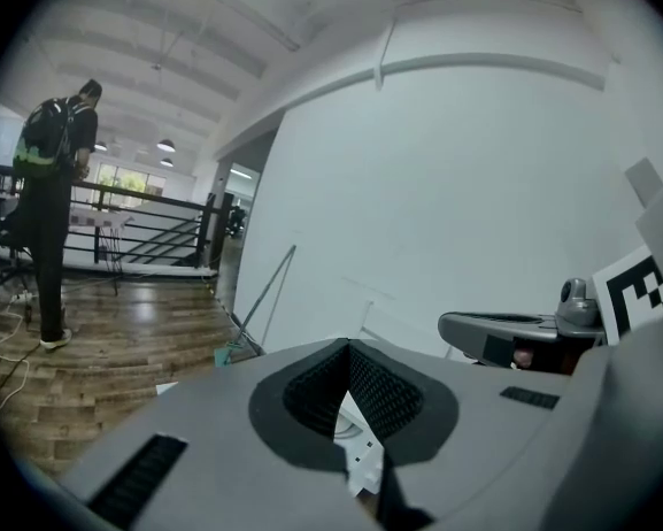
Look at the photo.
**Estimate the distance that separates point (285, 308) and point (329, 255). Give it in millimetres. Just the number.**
453

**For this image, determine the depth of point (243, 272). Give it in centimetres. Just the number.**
142.5

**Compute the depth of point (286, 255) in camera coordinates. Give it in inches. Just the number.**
39.2

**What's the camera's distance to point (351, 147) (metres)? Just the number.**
0.794

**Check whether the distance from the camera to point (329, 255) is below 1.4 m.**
yes

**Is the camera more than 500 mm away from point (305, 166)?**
yes

